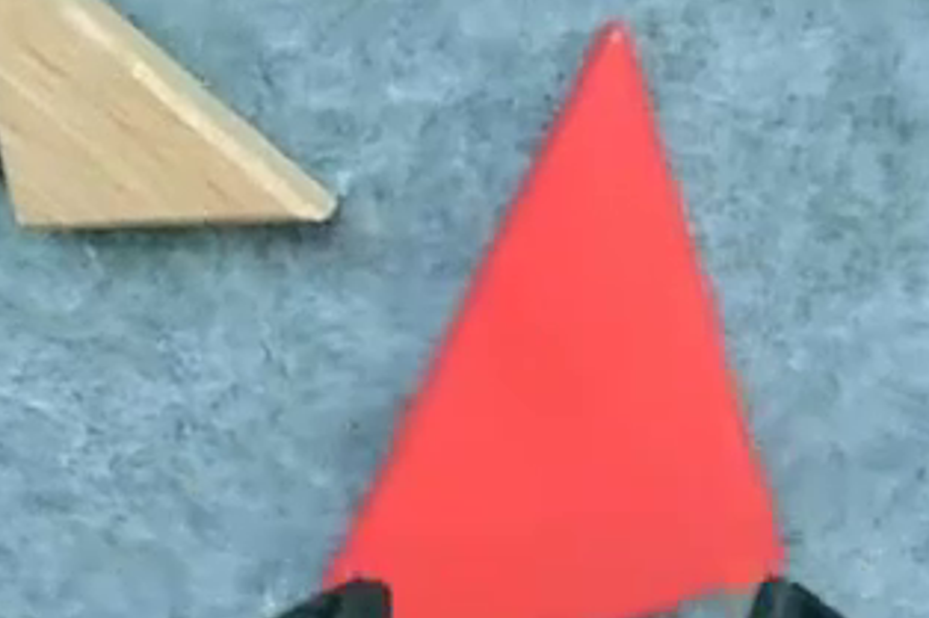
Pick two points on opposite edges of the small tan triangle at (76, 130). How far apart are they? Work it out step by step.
Real size ~ 2.4 cm
Edge pixels: (12, 206), (152, 42)
Size in pixels = sqrt((152 - 12)**2 + (206 - 42)**2) = 216 px
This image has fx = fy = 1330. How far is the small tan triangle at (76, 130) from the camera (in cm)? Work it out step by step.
Depth = focal length * real size / size in pixels = 1330 * 2.4 / 216 = 14.8 cm
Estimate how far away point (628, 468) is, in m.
0.16
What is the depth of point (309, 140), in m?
0.15
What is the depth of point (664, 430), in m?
0.16
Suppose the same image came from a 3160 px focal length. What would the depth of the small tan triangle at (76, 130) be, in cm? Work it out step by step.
Depth = focal length * real size / size in pixels = 3160 * 2.4 / 216 = 35.1 cm
